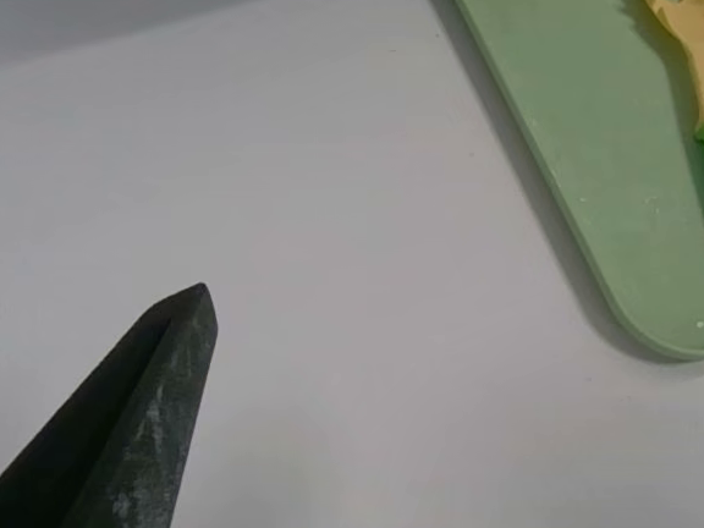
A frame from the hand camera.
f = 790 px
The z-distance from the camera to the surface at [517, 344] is 296 millimetres.
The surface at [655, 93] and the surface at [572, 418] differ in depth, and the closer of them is the surface at [572, 418].
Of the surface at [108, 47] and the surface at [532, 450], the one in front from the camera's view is the surface at [532, 450].
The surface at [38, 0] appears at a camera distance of 369 millimetres.
